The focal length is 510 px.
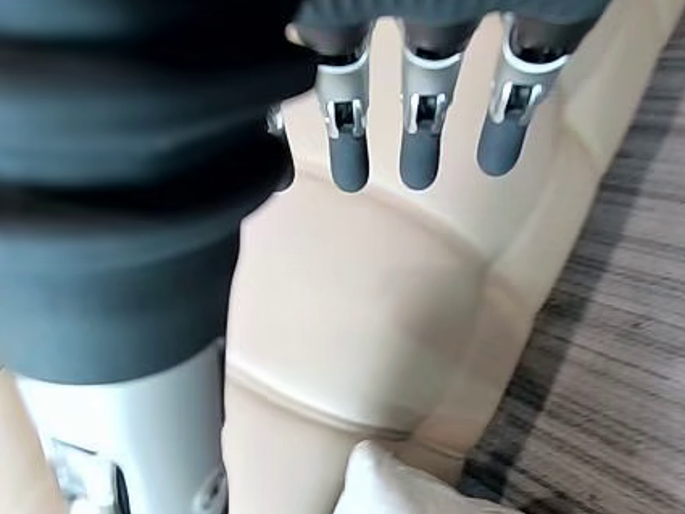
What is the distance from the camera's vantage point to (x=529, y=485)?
615mm

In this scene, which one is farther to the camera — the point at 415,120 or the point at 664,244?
the point at 664,244

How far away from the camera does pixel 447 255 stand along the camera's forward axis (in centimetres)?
46.2

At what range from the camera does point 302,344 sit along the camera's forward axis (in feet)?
1.379

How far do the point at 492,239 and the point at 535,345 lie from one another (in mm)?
231

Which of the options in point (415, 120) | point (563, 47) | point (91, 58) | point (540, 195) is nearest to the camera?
point (91, 58)

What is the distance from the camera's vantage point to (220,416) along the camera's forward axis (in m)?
0.074

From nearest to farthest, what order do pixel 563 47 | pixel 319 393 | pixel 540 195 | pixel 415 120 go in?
pixel 563 47, pixel 415 120, pixel 319 393, pixel 540 195

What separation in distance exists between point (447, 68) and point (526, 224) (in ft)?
1.489

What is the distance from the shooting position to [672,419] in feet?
1.849

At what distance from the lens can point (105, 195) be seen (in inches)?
1.97

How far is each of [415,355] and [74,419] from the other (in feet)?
1.371

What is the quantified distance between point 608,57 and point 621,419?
0.408m

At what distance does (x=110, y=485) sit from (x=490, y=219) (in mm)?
473

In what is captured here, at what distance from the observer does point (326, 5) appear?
0.077m

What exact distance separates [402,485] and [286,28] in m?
0.350

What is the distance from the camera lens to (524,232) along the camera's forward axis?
0.557 meters

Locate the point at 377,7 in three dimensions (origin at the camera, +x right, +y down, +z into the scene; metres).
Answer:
(0.005, -0.038, 0.080)

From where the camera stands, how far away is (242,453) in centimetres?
41.2

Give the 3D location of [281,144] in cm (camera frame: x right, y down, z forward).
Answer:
(-0.9, -1.6, 7.5)

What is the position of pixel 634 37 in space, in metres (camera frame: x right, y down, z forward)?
(0.342, -0.257, 0.635)

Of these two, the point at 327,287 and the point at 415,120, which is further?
the point at 327,287

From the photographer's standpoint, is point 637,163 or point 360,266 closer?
point 360,266
